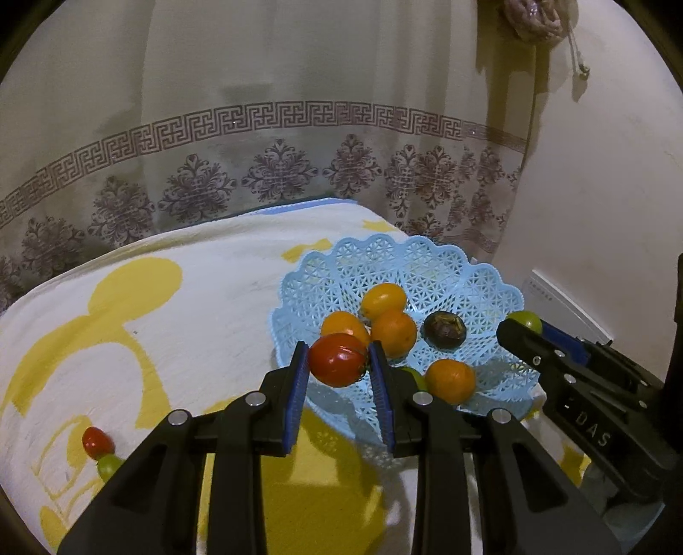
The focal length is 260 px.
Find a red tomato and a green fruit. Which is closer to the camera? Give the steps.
Red tomato: at (337, 355), depth ≈ 10.9 cm
Green fruit: at (527, 319), depth ≈ 13.6 cm
Depths: 10.9 < 13.6
Closer to the camera: red tomato
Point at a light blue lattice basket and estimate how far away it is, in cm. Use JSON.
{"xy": [437, 278], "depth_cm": 26.3}
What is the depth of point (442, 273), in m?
0.261
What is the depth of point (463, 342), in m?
0.213
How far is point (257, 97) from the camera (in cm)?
34.1
